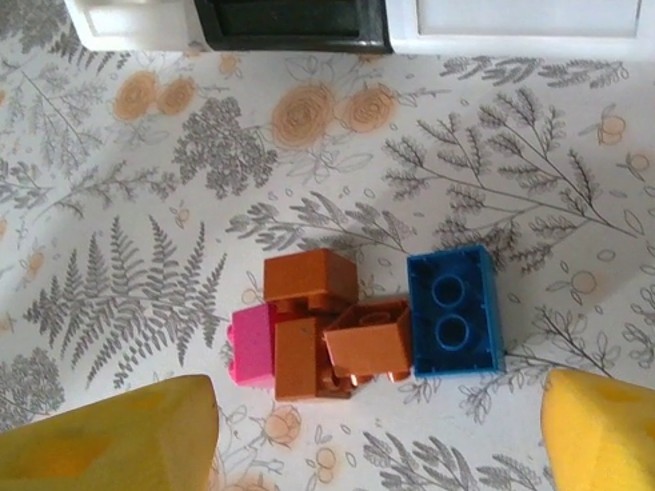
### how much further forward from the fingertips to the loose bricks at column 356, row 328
90 mm

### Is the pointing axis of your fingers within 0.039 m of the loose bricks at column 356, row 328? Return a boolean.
False

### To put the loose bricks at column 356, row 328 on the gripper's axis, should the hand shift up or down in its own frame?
Down

